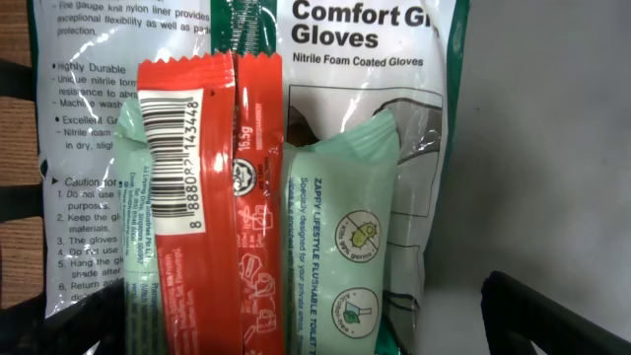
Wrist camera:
If this image were a map with north pointing up, which of the red packet at (x=184, y=87) or the green packet at (x=338, y=171) would lie further north? the red packet
If a tool sweeps the green packet at (x=338, y=171) rightward in the camera image, does the green packet at (x=338, y=171) get closer to the red packet at (x=184, y=87)? no
If this image were projected onto a thin screen and watched from behind the screen, would the red packet at (x=184, y=87) appear to the left or right of the green packet at (x=338, y=171)? right
